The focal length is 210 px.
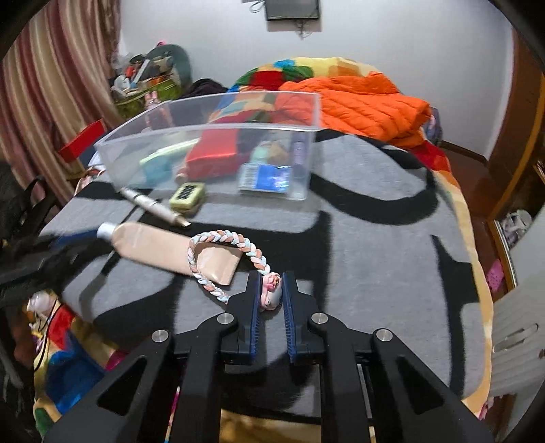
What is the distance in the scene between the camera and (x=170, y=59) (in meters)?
1.25

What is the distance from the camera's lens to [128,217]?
195 millimetres

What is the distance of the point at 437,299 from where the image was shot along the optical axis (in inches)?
4.48

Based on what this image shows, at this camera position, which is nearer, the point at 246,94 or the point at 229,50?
the point at 246,94

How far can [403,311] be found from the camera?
11.5 cm

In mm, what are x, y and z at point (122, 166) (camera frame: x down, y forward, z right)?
(-73, 204, -177)

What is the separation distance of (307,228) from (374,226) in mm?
62

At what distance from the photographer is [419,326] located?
4.09 inches

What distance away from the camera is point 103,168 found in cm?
68.0

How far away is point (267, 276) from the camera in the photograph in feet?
0.40

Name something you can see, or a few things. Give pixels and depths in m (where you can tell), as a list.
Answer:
- orange jacket [368, 99]: 0.455 m
- braided pastel bracelet [221, 238]
- bin [204, 131]: 0.157 m

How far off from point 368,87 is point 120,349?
0.79m

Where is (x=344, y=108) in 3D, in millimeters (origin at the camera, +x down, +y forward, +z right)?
(-307, 459, 199)

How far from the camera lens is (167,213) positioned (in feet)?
0.58

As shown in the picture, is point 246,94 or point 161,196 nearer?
point 161,196

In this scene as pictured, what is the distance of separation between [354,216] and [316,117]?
95mm

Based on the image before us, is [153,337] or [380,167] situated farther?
[380,167]

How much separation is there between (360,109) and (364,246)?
0.44m
